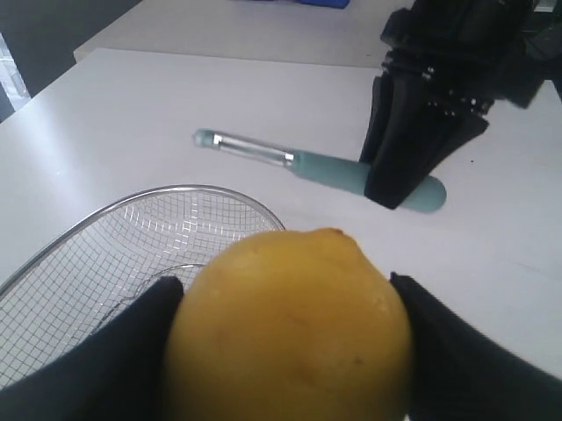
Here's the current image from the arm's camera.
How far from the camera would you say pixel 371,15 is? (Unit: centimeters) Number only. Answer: 88.4
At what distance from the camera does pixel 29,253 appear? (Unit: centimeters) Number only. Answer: 41.8
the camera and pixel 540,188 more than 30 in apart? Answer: no
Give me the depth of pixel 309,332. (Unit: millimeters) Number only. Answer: 81
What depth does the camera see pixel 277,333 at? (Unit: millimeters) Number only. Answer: 80
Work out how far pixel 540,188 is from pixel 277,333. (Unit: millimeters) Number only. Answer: 474
